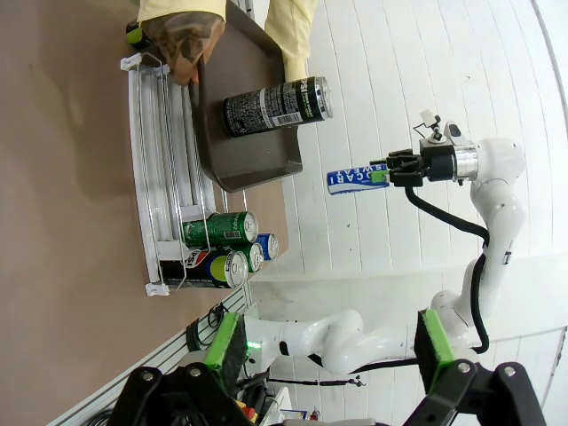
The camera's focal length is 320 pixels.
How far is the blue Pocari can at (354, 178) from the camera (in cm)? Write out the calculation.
True size ≈ 12.7 cm
Edge pixels: (328, 183), (387, 174)
Apparent size = √((387 − 328)² + (183 − 174)²) = 60 px
Distance = focal length × true size ÷ apparent size = 320 × 12.7 ÷ 60 = 67.7 cm
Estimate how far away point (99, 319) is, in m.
0.369
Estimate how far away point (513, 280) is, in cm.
114.7
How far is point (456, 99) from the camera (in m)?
1.049
